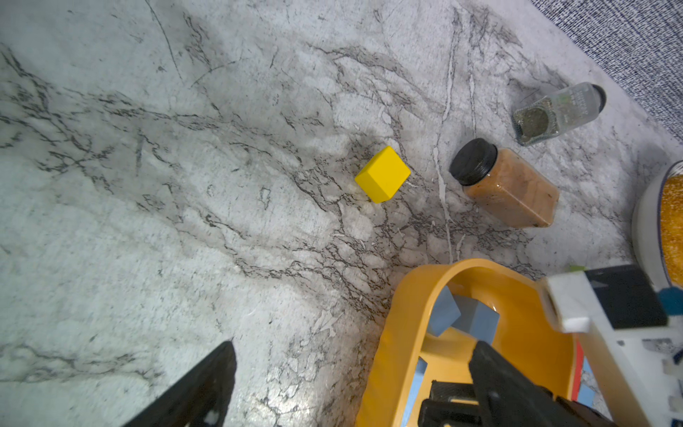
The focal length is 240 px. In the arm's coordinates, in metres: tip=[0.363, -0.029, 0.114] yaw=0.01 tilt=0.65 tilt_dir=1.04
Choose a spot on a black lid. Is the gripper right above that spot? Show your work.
Black lid: at (474, 162)
Spot straight below the gripper: (302, 294)
Gap right in the image: about 0.147 m
Gap up in the image: about 0.105 m
Image right, in the arm's axes = (cos(yaw), sin(yaw)) = (cos(0.01), sin(0.01)) = (1.000, 0.010)
Image up, in the arm's axes = (-sin(yaw), cos(yaw)) = (-0.010, 1.000)
Move = gap right * image right + gap up * image up = 0.147 * (1.000, 0.010) + 0.105 * (-0.010, 1.000) = (0.146, 0.106) m
Target = tip + move = (0.363, -0.029) + (0.146, 0.106) = (0.509, 0.077) m
Distance to move = sqrt(0.146^2 + 0.106^2) = 0.180 m
Lined up (within 0.02 m)? 0.180 >= 0.02, so no
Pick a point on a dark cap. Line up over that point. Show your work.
Dark cap: at (602, 97)
Spot straight below the gripper: (302, 294)
Gap right in the image: about 0.333 m
Gap up in the image: about 0.192 m
Image right, in the arm's axes = (cos(yaw), sin(yaw)) = (cos(0.01), sin(0.01)) = (1.000, 0.010)
Image up, in the arm's axes = (-sin(yaw), cos(yaw)) = (-0.010, 1.000)
Move = gap right * image right + gap up * image up = 0.333 * (1.000, 0.010) + 0.192 * (-0.010, 1.000) = (0.331, 0.195) m
Target = tip + move = (0.363, -0.029) + (0.331, 0.195) = (0.694, 0.166) m
Distance to move = sqrt(0.331^2 + 0.195^2) = 0.384 m
Lined up before moving (within 0.02 m)? 0.384 >= 0.02, so no
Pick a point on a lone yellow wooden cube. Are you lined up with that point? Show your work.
Lone yellow wooden cube: at (383, 173)
Spot straight below the gripper: (302, 294)
Gap right in the image: about 0.057 m
Gap up in the image: about 0.089 m
Image right, in the arm's axes = (cos(yaw), sin(yaw)) = (cos(0.01), sin(0.01)) = (1.000, 0.010)
Image up, in the arm's axes = (-sin(yaw), cos(yaw)) = (-0.010, 1.000)
Move = gap right * image right + gap up * image up = 0.057 * (1.000, 0.010) + 0.089 * (-0.010, 1.000) = (0.056, 0.090) m
Target = tip + move = (0.363, -0.029) + (0.056, 0.090) = (0.419, 0.061) m
Distance to move = sqrt(0.056^2 + 0.090^2) = 0.106 m
Lined up (within 0.02 m)? 0.106 >= 0.02, so no
